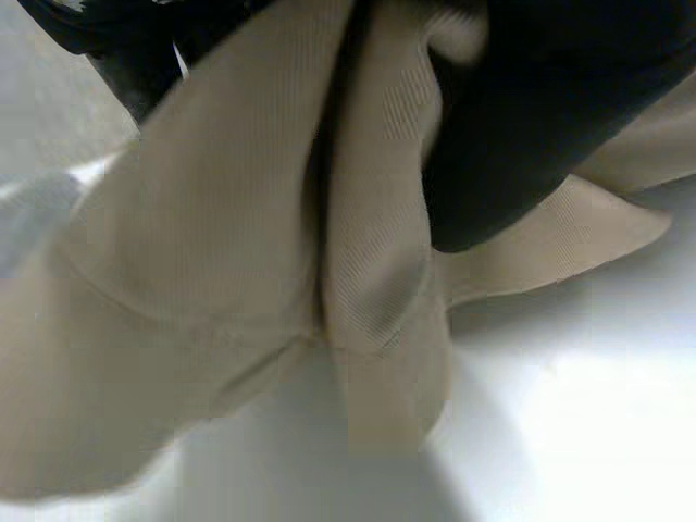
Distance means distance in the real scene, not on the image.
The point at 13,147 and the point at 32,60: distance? Approximately 117 millimeters.
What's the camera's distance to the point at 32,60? Approximately 531 millimeters.
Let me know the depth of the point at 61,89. Approximately 554 millimeters.
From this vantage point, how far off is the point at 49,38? Approximately 529 millimeters.
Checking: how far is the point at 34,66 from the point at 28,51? Approximately 17 millimeters.
